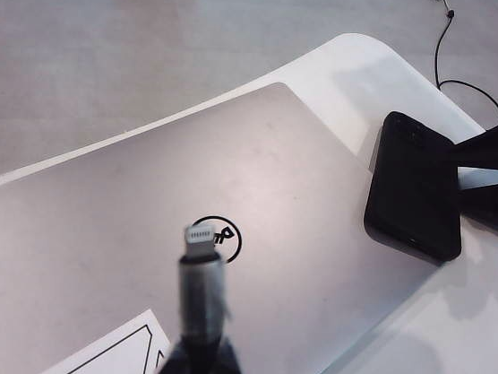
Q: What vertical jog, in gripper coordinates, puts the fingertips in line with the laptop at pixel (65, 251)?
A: down by 88 mm
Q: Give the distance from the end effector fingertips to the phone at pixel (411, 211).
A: 290 mm
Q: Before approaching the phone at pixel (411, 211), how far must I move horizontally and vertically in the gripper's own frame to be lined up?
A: right by 148 mm, down by 102 mm
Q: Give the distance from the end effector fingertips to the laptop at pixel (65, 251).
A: 207 mm
